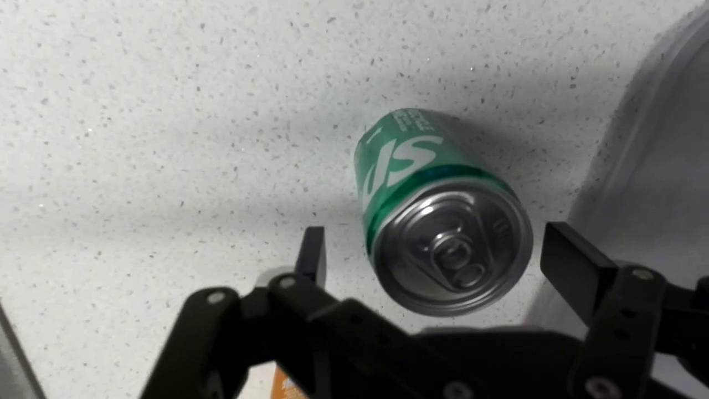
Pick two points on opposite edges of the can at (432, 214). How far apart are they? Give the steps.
Physical size ≈ 5.1 cm
Edges: (374, 269), (485, 167)
Size in pixels = √((485 - 374)² + (269 - 167)²) = 151 px
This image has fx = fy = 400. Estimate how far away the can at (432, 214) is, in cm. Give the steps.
Distance from the camera = focal length · physical size / size in pixels = 400 · 5.1 / 151 = 13.5 cm
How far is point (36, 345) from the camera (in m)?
0.276
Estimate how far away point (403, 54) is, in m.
0.209
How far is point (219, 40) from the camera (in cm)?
20.4
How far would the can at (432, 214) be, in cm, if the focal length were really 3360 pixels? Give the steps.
Distance from the camera = focal length · physical size / size in pixels = 3360 · 5.1 / 151 = 113.5 cm
